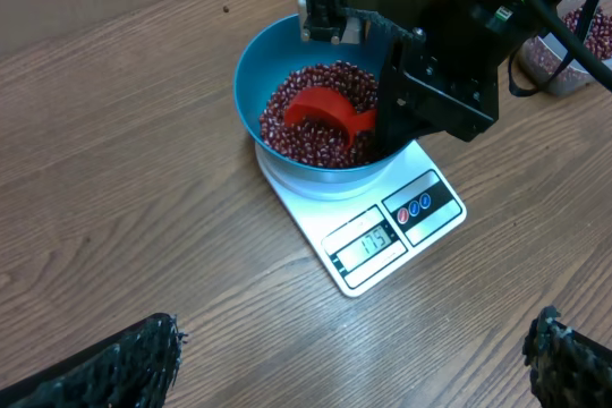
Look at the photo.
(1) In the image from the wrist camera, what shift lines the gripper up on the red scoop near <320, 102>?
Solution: Needs 1.3 inches left and 0.5 inches up to point at the red scoop near <320, 102>.
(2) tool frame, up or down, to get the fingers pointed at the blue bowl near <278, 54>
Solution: To aim directly at the blue bowl near <278, 54>, the end effector must shift, in its own frame, up.
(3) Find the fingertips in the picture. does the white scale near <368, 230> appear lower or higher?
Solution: The white scale near <368, 230> is higher in the picture.
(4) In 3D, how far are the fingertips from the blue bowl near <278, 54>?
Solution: Looks like 12.4 inches.
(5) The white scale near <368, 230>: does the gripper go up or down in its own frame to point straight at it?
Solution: In gripper coordinates, the vertical direction toward the white scale near <368, 230> is down.
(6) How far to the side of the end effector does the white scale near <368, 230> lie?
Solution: My estimate is 0.4 inches right.
